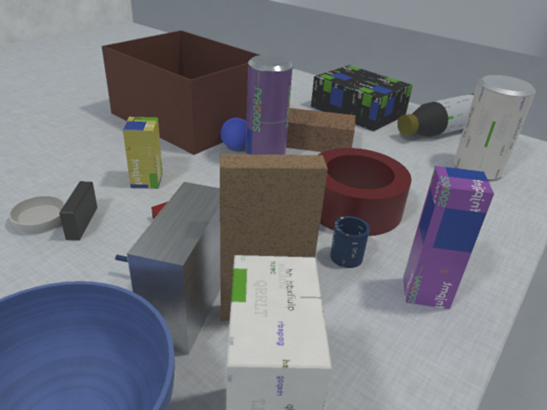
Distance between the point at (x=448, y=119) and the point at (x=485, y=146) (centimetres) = 11.9 cm
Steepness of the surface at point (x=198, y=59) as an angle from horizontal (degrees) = 90°
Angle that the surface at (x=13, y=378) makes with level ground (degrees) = 43°
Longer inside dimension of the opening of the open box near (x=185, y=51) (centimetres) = 18.5 cm
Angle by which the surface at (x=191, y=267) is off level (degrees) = 90°
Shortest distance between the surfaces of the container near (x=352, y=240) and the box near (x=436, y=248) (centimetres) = 4.1 cm
